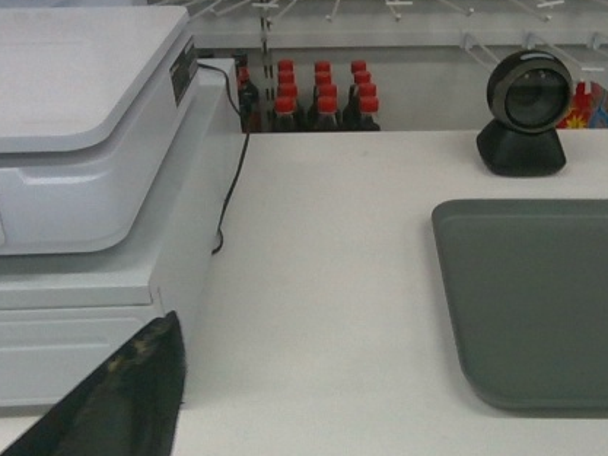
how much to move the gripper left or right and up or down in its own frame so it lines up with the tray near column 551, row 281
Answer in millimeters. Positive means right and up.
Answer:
[161, -247]
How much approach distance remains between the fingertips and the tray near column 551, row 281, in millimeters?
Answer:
321
